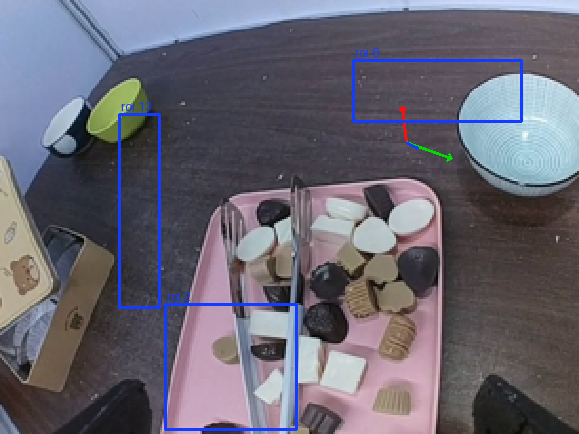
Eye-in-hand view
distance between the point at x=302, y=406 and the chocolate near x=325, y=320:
6.9 cm
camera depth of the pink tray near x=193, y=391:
30.6 cm
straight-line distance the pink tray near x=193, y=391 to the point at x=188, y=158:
28.2 cm
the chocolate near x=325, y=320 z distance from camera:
27.7 cm
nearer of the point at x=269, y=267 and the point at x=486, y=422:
The point at x=486, y=422
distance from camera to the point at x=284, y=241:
33.1 cm
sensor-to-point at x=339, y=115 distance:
40.0 cm
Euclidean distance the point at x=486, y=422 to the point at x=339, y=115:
35.7 cm
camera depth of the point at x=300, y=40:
50.9 cm
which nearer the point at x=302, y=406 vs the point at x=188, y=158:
The point at x=302, y=406
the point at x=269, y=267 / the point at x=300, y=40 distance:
35.3 cm
